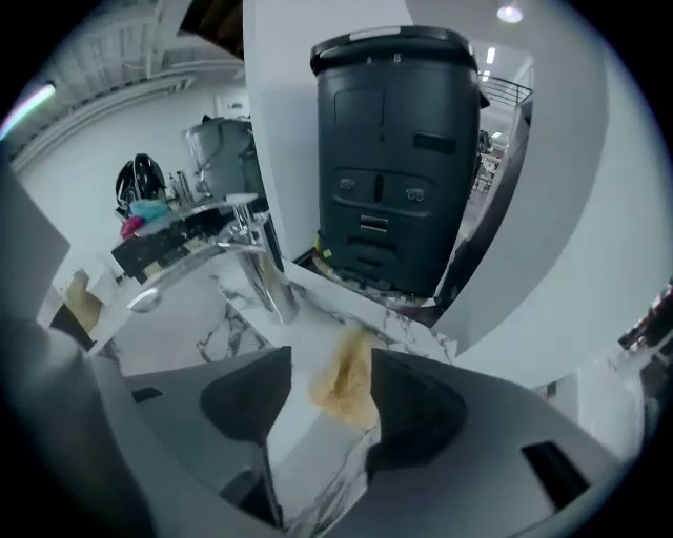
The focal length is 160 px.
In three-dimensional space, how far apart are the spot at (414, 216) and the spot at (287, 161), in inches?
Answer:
~22.1in
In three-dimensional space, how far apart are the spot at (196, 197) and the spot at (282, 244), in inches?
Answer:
~42.4in
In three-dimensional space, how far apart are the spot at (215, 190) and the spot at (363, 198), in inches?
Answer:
~52.7in
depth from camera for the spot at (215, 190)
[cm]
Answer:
109.0cm from the camera.
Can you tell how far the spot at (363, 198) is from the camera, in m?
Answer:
It's 0.504m away.
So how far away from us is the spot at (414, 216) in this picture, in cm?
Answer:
Close to 45.6cm.
